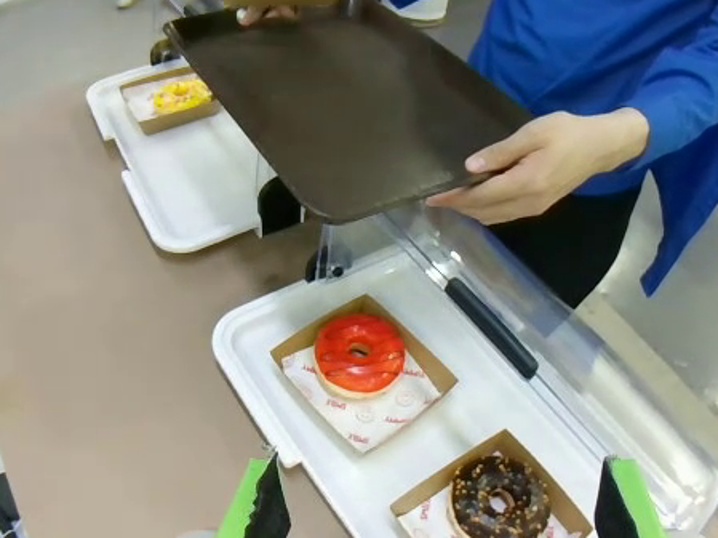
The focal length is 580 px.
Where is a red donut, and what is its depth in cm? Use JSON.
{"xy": [359, 348], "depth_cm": 57.1}
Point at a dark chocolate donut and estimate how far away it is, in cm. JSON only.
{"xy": [494, 482], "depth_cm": 50.8}
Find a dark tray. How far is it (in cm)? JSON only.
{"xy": [359, 108], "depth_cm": 52.2}
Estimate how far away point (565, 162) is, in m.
0.434
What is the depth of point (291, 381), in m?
0.547
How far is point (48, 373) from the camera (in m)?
0.515
